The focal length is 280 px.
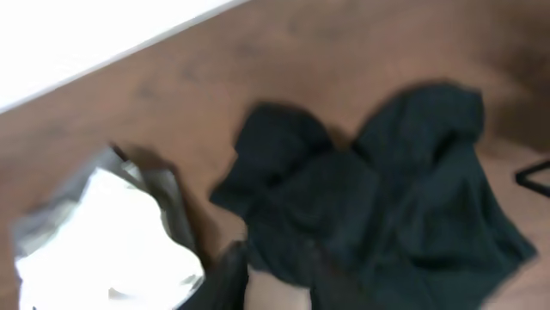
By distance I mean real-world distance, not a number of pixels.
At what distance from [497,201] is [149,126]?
1.797ft

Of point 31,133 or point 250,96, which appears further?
point 31,133

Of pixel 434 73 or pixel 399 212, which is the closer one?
pixel 399 212

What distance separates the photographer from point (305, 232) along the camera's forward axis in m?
0.403

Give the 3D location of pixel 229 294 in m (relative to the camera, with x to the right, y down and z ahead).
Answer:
(-0.011, 0.033, 0.065)

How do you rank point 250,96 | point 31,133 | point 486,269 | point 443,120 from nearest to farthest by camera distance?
1. point 486,269
2. point 443,120
3. point 250,96
4. point 31,133

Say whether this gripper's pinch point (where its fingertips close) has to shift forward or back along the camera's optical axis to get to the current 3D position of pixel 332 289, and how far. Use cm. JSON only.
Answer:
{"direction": "back", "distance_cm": 3.4}

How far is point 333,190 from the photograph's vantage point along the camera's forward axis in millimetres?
405

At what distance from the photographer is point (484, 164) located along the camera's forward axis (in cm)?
38.8

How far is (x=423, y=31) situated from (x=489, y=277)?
36.2cm

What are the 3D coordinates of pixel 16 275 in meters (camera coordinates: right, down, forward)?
(-0.455, 0.210, 0.484)

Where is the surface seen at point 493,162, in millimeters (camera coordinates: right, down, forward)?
(304, 10, 387)

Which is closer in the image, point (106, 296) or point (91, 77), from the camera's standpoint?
point (106, 296)

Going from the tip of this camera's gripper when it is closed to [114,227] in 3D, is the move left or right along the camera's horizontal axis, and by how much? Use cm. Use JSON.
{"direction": "left", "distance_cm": 21.1}

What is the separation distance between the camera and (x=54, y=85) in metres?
0.551

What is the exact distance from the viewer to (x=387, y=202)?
1.276ft

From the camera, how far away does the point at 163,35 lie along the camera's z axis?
52.7 cm

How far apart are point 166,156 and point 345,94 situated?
317 mm

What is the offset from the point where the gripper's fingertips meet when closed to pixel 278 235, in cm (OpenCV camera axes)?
(0.4, 8.4, 31.6)

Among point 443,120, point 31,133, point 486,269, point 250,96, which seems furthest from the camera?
point 31,133

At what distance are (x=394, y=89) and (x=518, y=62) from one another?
179 millimetres

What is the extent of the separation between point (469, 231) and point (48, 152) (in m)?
0.709

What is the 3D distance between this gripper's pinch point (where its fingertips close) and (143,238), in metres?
0.310

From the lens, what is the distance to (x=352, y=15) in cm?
46.6

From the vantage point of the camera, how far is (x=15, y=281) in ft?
1.584

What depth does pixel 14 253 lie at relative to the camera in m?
0.494

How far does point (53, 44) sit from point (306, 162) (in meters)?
0.472
